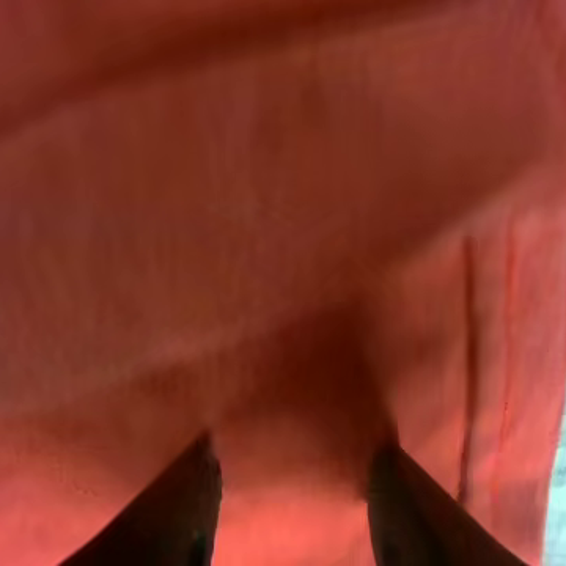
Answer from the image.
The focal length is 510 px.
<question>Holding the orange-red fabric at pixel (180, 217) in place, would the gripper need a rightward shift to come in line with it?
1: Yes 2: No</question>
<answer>2</answer>
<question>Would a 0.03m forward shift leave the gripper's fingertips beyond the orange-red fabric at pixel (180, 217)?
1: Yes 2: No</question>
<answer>1</answer>
